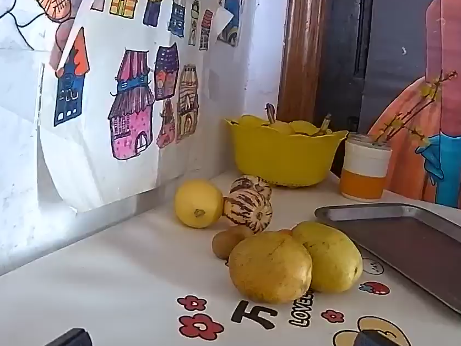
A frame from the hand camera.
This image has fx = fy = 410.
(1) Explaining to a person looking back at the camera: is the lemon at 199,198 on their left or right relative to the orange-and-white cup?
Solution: Right.
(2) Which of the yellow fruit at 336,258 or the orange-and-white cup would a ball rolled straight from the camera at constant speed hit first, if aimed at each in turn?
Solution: The yellow fruit.
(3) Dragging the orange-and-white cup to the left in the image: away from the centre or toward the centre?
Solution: Toward the centre.
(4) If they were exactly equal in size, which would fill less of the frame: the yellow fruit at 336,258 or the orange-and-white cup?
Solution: The orange-and-white cup.
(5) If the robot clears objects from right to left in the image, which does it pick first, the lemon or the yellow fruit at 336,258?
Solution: The yellow fruit.
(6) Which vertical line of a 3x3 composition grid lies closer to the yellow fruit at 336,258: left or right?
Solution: Right.
